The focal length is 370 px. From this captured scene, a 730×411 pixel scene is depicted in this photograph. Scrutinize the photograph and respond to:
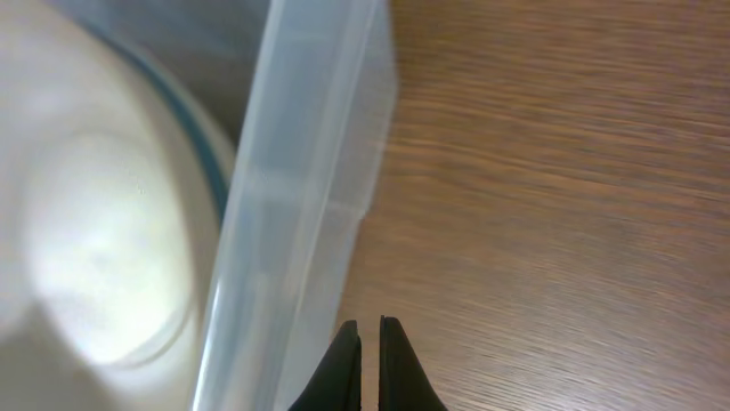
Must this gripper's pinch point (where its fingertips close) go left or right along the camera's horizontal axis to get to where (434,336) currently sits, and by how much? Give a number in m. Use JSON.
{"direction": "right", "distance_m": 0.035}

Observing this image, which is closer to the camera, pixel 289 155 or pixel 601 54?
pixel 601 54

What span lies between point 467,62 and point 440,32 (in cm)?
1.9

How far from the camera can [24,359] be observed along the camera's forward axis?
198mm

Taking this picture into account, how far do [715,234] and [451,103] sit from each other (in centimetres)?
12.1

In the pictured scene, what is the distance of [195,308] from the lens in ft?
0.63

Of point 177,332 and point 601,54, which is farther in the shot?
point 177,332

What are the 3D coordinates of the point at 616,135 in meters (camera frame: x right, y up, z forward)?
(0.109, 0.029, 0.157)

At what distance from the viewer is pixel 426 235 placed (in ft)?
0.58

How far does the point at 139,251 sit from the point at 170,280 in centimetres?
2.4

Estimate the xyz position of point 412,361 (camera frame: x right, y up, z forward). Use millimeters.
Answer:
(10, -30, 71)

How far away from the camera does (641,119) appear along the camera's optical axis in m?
0.15

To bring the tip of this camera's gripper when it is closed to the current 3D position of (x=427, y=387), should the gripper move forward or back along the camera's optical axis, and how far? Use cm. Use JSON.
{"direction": "back", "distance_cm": 3.3}

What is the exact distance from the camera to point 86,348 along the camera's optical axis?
20.4 centimetres

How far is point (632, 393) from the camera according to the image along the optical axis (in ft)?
0.52

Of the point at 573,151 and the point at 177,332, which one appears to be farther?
the point at 177,332

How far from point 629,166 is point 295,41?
0.17m

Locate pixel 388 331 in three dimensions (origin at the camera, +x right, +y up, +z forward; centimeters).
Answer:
(0.6, -2.9, 8.4)

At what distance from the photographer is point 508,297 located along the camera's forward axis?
17.0cm

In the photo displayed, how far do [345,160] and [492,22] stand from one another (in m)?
0.10

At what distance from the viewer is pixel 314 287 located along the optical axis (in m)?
0.20

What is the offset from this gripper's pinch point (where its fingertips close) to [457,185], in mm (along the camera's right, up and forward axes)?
(45, 44, 78)

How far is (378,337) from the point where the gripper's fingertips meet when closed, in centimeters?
9.6

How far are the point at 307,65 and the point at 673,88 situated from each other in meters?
0.16

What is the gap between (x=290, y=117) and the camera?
19.2 centimetres
